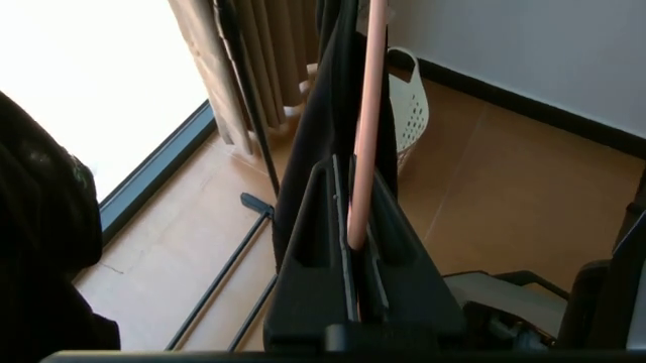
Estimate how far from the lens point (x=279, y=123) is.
Roughly 1.36 meters from the viewpoint.
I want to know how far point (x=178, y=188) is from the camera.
1.29 meters.
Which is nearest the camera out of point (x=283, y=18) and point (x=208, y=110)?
Point (x=283, y=18) is closer.
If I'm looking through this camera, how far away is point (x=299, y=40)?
Looks like 1.20 meters.
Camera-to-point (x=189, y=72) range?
The camera is 1.35 meters from point (x=189, y=72).
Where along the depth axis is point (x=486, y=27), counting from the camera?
About 1.21 meters from the camera.
